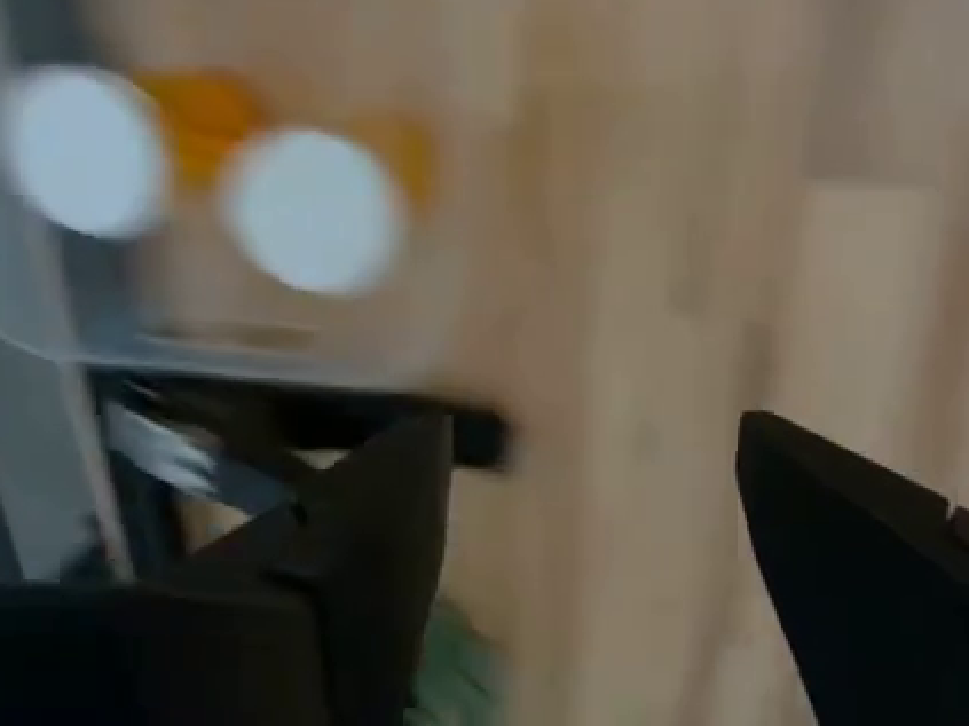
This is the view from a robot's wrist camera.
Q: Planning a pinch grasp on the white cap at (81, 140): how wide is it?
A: 4.1cm
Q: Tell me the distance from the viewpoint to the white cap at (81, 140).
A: 18.3cm
